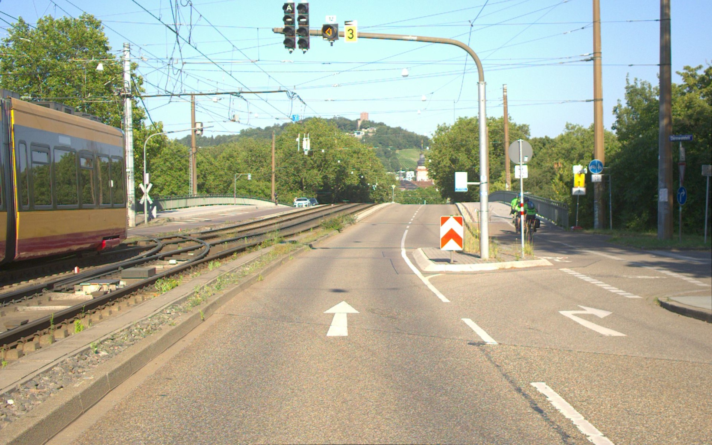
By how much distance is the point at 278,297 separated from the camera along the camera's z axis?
1983 cm

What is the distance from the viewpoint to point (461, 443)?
8062 mm

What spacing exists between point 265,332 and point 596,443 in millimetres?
7312

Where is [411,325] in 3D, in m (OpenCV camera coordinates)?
(0.71, 1.32, 15.62)

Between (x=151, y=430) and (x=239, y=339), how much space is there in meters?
5.44

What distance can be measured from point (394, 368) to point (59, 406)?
12.7 feet

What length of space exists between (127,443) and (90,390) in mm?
1255

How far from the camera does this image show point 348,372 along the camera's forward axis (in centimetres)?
1134

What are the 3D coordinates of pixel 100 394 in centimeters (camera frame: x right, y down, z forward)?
(-186, 129, 935)

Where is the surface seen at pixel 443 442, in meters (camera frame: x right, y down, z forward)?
(0.57, 1.42, 8.06)

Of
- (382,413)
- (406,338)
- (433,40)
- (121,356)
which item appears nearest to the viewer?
(382,413)

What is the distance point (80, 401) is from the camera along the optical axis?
873cm

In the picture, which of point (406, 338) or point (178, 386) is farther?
point (406, 338)

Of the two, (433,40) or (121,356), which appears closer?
(121,356)

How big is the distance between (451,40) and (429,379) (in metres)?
20.3

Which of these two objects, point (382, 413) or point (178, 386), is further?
point (178, 386)

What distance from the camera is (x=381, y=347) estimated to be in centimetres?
1324

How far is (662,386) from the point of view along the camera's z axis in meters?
10.5

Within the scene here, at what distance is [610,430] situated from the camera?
8.56m

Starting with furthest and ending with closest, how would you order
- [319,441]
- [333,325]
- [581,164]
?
[581,164] > [333,325] > [319,441]

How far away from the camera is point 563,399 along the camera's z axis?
987 cm

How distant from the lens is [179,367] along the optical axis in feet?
38.2

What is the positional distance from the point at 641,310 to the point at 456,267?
10.2 m
